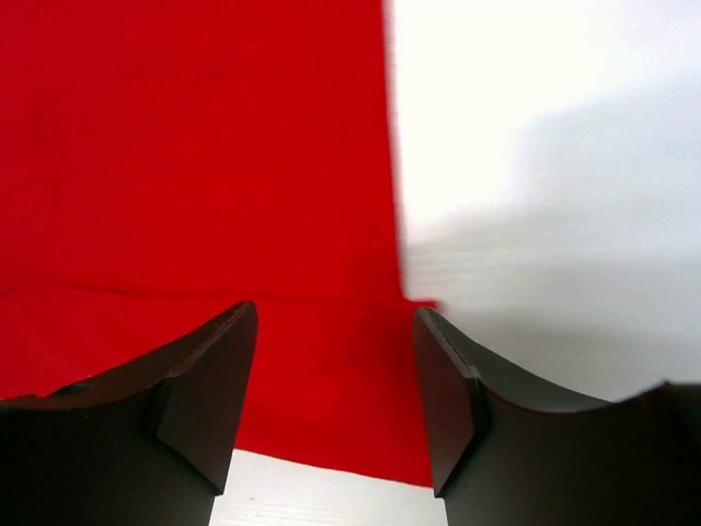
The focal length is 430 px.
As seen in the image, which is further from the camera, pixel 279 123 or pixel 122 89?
pixel 122 89

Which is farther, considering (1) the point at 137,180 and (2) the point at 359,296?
(1) the point at 137,180

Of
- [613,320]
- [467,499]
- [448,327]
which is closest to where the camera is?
[467,499]

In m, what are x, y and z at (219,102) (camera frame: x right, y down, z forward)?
(-0.075, -0.095, 0.242)

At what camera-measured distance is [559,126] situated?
0.18 metres

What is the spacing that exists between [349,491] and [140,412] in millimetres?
227

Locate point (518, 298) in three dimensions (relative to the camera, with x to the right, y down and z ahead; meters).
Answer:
(0.080, 0.014, 0.203)

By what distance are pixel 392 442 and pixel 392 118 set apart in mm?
175

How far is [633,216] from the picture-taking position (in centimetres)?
17.9

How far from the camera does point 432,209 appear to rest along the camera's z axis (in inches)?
8.27

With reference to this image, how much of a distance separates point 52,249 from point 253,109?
0.20 meters

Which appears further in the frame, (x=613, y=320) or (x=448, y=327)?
(x=613, y=320)

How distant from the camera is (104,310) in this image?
0.31 metres

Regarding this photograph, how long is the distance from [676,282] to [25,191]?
410 mm

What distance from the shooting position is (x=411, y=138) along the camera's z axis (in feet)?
0.68

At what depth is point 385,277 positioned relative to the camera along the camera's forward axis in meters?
0.23

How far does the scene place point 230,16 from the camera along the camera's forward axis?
0.23 meters

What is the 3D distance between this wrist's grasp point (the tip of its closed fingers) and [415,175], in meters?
0.10

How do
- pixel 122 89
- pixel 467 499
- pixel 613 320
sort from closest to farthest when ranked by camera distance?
pixel 467 499 < pixel 613 320 < pixel 122 89

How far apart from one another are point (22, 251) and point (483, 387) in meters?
0.38

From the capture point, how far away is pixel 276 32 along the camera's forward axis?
0.22 metres

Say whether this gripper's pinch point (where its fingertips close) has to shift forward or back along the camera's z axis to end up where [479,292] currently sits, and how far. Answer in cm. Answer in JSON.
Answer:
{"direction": "forward", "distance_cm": 6.0}

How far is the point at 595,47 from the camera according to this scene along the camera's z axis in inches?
6.81

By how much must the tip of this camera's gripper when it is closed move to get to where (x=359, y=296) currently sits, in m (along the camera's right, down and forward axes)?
(0.011, -0.002, 0.084)

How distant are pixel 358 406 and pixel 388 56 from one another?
186 millimetres

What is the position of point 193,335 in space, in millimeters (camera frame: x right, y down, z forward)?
(-40, 17, 109)

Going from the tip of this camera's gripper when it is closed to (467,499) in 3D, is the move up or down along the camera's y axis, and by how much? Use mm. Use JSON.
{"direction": "down", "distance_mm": 28}
